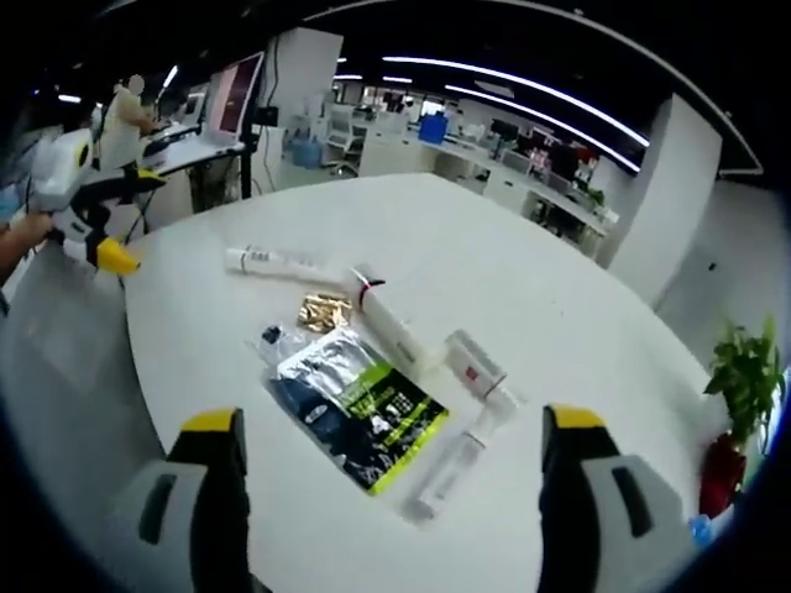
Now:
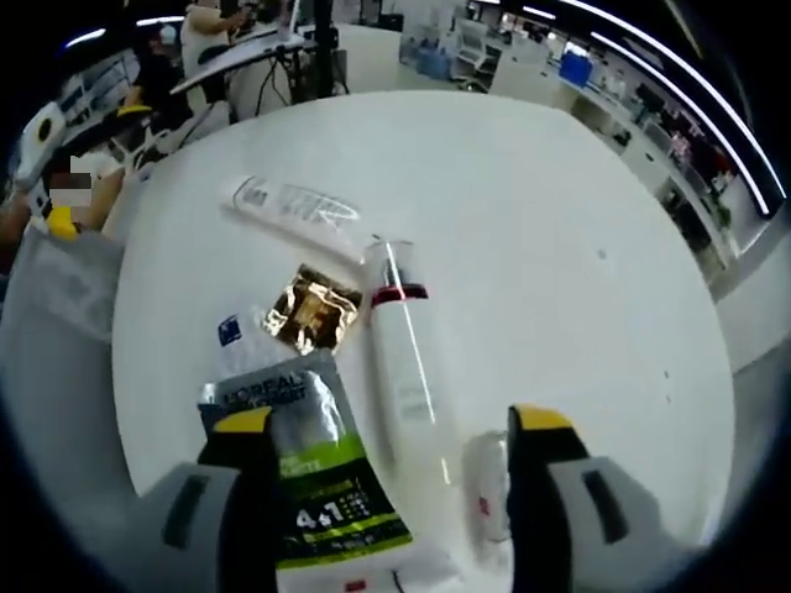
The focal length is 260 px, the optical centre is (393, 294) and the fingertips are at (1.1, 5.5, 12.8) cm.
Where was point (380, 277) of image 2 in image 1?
[356, 285]
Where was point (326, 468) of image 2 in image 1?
[376, 383]
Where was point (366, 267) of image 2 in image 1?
[345, 283]
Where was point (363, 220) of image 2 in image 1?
[333, 260]
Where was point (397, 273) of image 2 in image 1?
[365, 279]
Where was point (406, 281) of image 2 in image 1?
[371, 280]
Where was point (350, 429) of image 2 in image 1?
[377, 358]
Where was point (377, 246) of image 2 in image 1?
[348, 271]
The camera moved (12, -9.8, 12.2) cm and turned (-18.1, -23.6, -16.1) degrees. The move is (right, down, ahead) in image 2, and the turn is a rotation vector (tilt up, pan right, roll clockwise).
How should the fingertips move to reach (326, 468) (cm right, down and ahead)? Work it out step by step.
In image 1: (376, 383)
Lens distortion: too large to triangulate
Estimated depth: about 13.8 cm
Right of the camera: about -4.4 cm
Down from the camera: about 11.4 cm
From the fingertips = (right, down, depth) - fingertips = (-4.4, 11.4, 13.8) - (1.1, 5.5, 12.8) = (-5.5, 5.9, 1.0) cm
Would the fingertips close on that exact spot? no
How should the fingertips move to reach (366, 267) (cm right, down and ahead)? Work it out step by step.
In image 1: (345, 283)
Lens distortion: small
With the camera's turn undone = (345, 283) rotated by (18.1, 23.6, 16.1) degrees = (472, 197)
Parallax in x = 472 - 366 = 106 px
Pixels from centre = 472 - 393 = 79 px
Depth = (focal length * move right - pixels from centre * move ahead) / parallax = (260 * 12 - 79 * 12.2) / 106 = (3120 - 963.8) / 106 = 2156.2 / 106 = 20.3 cm
Right of the camera = (x - centre x) * depth / focal length = (366 - 393) * 20.3 / 260 = -2.1 cm
Down from the camera = (y - centre y) * depth / focal length = (267 - 294) * 20.3 / 260 = -2.1 cm
From the fingertips = (right, down, depth) - fingertips = (-2.1, -2.1, 20.3) - (1.1, 5.5, 12.8) = (-3.2, -7.6, 7.5) cm
Would the fingertips close on that exact spot? no
